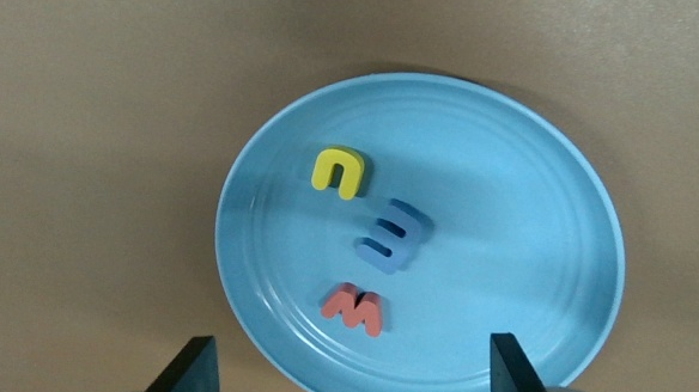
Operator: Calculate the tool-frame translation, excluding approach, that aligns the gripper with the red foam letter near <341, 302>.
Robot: Go 0.5 in left and 0.9 in down.
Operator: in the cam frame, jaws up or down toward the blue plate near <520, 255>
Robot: Camera frame says up.
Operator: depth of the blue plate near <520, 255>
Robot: I'd say 9.1 in.
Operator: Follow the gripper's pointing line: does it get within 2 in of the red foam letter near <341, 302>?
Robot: Yep.
